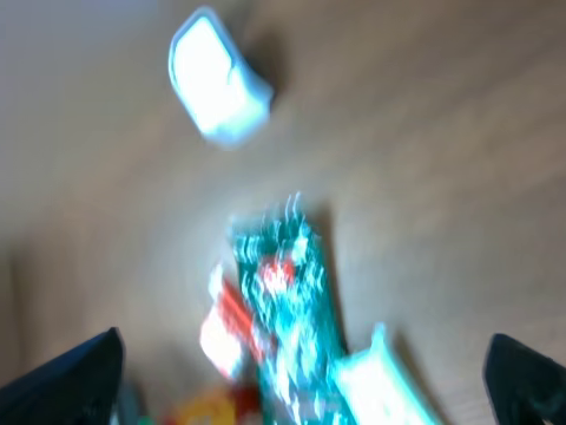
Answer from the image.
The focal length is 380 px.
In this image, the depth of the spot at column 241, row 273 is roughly 52 cm.
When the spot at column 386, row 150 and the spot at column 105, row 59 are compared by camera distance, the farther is the spot at column 105, row 59.
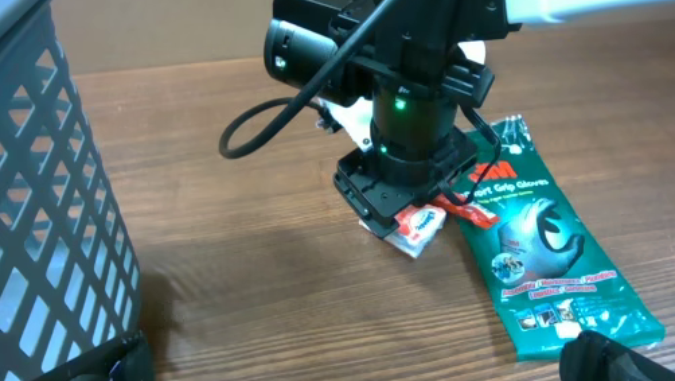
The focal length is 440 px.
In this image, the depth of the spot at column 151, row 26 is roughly 67 cm.
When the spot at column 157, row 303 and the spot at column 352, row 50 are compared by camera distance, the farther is the spot at column 157, row 303.
